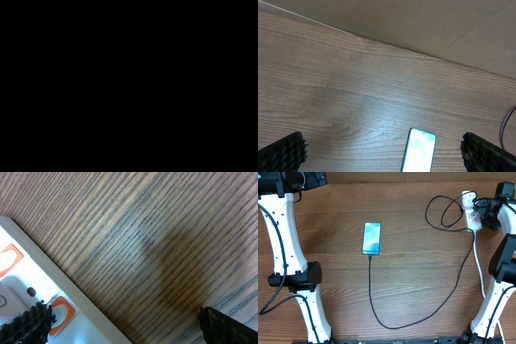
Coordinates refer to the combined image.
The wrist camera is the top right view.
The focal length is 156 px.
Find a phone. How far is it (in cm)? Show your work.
Pixel: (420, 150)
Endpoints: (405, 149), (434, 155)
Apparent size = sqrt((434 - 405)**2 + (155 - 149)**2) = 30 px
Actual size ~ 7.9 cm
Distance from the camera = focal length * actual size / apparent size = 156 * 7.9 / 30 = 41.1 cm
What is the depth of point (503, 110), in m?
0.491
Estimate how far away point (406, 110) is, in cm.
43.3
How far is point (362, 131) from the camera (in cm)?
40.0
